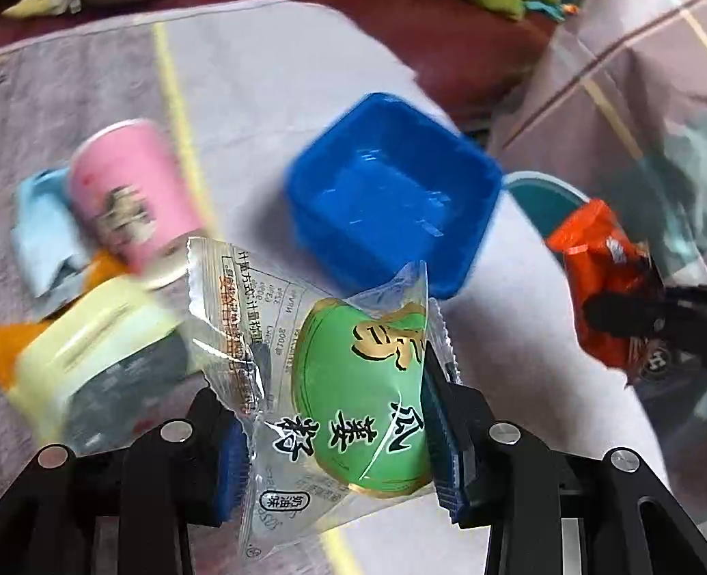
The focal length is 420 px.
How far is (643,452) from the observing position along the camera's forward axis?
0.26 metres

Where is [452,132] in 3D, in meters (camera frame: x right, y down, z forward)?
(0.076, -0.116, 0.295)

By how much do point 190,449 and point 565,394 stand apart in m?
0.28

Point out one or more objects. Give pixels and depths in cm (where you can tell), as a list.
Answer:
- light blue wrapper (42, 230): 18.5 cm
- draped cloth (690, 65)
- pink cup (130, 202): 20.0 cm
- yellow wrapper (97, 345): 16.5 cm
- blue tray (389, 195): 31.6 cm
- green snack (349, 388): 8.6 cm

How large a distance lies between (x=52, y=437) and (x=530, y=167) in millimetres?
596

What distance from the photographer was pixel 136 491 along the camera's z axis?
58 millimetres

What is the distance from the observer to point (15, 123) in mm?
261

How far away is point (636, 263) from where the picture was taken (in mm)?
167

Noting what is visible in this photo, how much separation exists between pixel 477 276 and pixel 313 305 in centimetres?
23.5

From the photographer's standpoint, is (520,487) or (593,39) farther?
(593,39)

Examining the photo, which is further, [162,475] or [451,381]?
[451,381]

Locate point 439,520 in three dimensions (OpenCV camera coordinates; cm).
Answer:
(5.0, 13.4, 21.1)

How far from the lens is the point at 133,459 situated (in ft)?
0.21

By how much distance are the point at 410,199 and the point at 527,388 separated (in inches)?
6.57

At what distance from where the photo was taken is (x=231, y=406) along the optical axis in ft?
0.28

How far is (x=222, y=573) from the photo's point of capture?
16.9 cm

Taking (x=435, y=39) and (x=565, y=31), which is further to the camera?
(x=435, y=39)

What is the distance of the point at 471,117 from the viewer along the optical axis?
2.244 ft
